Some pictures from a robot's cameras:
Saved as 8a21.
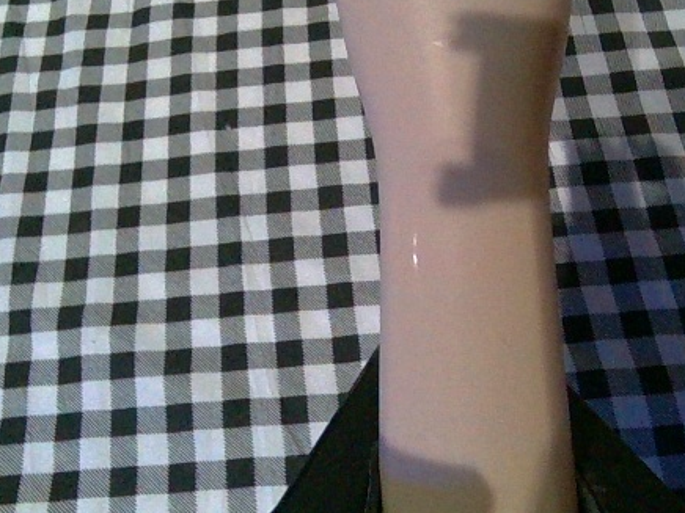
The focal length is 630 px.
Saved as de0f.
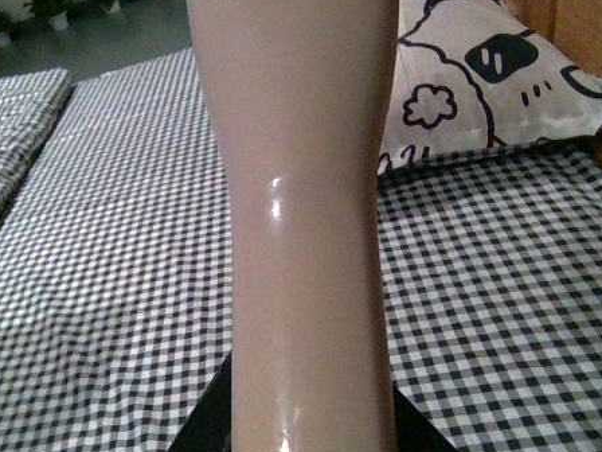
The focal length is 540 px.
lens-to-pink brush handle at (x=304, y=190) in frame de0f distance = 8.4 centimetres
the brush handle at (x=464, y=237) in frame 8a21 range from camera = 7.5 centimetres
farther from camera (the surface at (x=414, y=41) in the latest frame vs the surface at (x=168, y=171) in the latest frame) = the surface at (x=168, y=171) in the latest frame
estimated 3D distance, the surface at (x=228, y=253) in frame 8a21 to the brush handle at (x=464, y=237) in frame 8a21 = 18.5 centimetres
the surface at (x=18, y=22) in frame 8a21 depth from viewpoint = 30.6 centimetres
